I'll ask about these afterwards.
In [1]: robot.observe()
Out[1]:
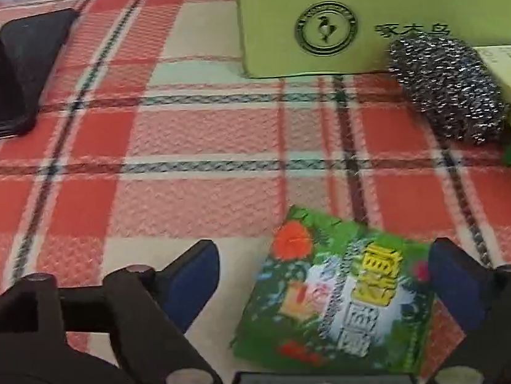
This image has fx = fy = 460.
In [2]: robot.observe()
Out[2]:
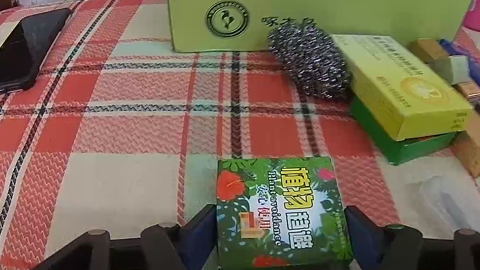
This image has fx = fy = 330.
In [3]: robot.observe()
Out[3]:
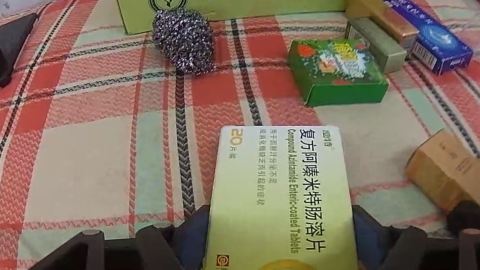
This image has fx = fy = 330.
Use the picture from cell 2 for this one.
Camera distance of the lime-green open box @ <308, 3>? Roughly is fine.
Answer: 25 cm.
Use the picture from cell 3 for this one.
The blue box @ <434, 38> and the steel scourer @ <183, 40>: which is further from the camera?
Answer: The blue box.
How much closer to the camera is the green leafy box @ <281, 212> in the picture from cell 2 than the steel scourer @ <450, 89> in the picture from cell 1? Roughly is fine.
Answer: 9 cm.
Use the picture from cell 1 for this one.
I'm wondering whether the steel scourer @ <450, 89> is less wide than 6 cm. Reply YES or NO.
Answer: YES.
